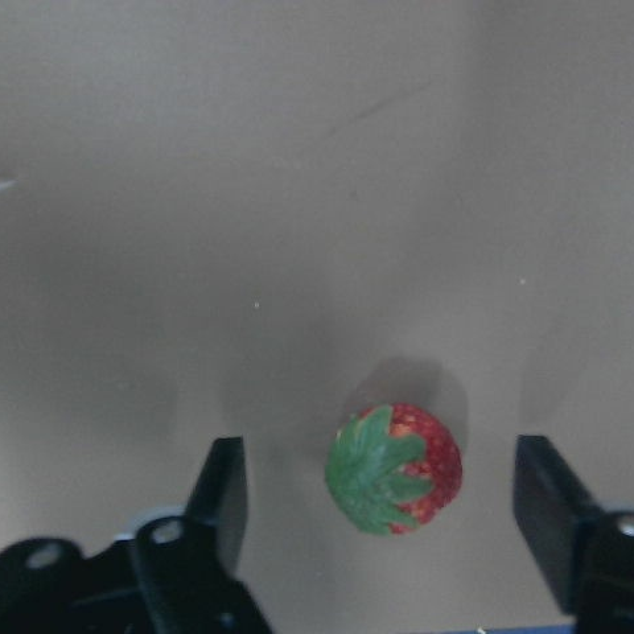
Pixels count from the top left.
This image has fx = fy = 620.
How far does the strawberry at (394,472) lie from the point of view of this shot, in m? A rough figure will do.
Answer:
Roughly 0.14 m
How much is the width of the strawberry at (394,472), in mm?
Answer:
Roughly 31 mm
